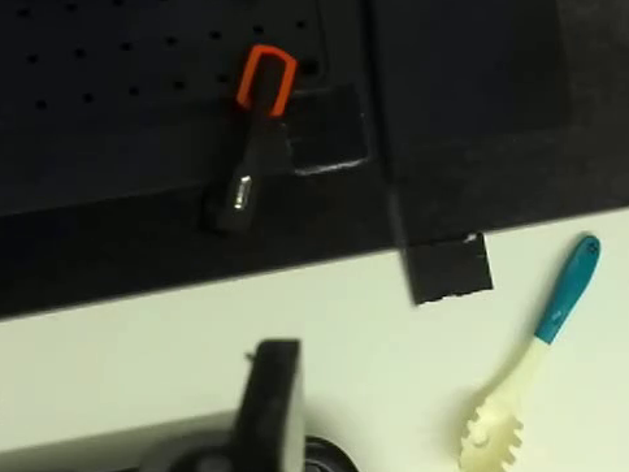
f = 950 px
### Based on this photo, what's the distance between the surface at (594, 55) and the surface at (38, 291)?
41 in

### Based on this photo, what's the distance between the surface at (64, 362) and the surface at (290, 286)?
5 in

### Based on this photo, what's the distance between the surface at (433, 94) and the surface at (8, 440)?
13 in

